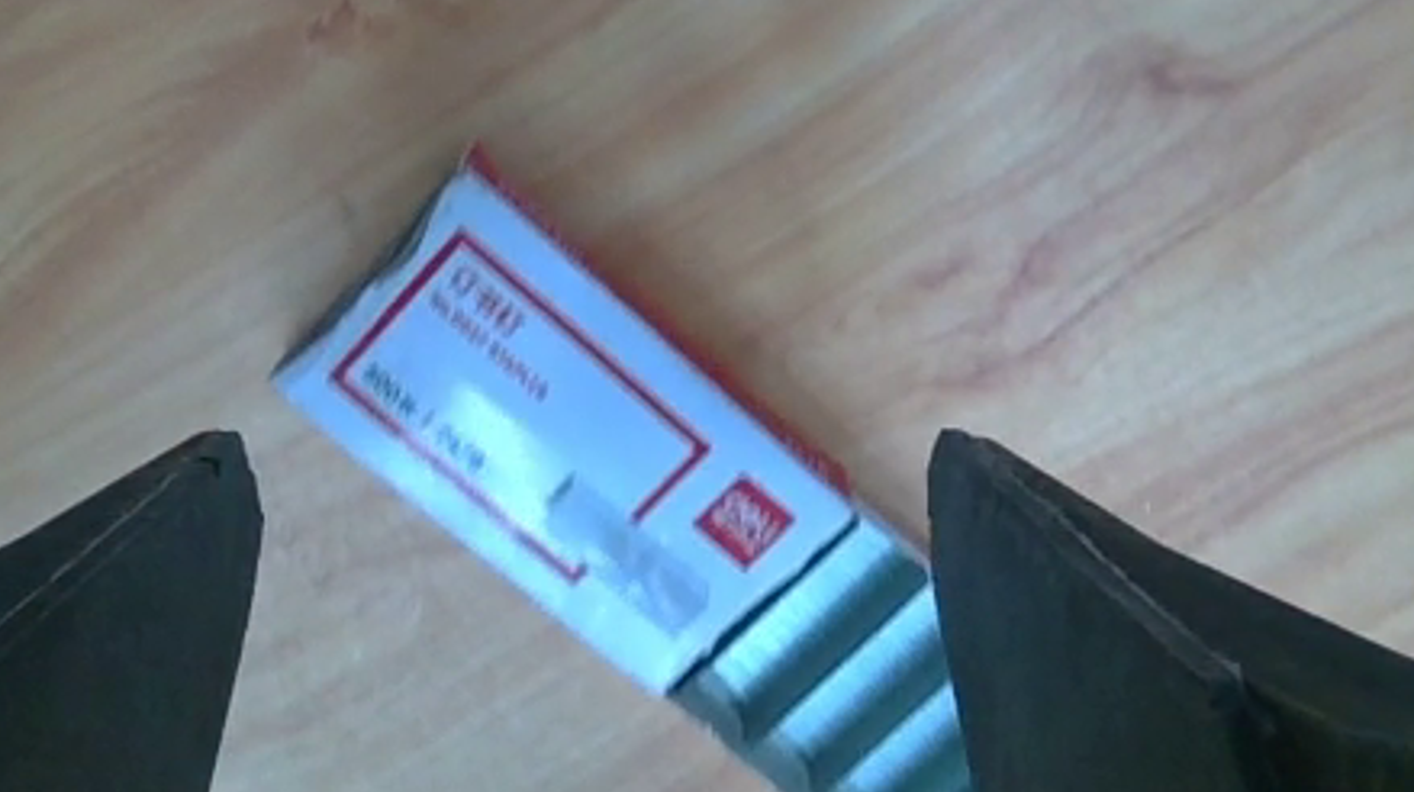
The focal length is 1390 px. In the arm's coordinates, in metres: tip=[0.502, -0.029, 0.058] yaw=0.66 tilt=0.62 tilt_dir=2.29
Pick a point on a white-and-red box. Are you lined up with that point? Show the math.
White-and-red box: at (545, 387)
Where the gripper would land if lowered vertically: (557, 390)
Offset right in the picture ≈ -0.002 m
Offset up in the picture ≈ 0.000 m
Picture right, in the arm's axes = (cos(yaw), sin(yaw)) = (cos(0.66), sin(0.66)) = (0.790, 0.613)
Picture up, in the arm's axes = (-sin(yaw), cos(yaw)) = (-0.613, 0.790)
Move = offset right · picture right + offset up · picture up = -0.002 · (0.790, 0.613) + 0.000 · (-0.613, 0.790) = (-0.002, -0.001) m
Target = tip + move = (0.502, -0.029) + (-0.002, -0.001) = (0.500, -0.030) m
Distance to move = √((-0.002)² + (-0.001)²) = 0.002 m
Lined up (within 0.02 m)? 0.002 < 0.02, so yes
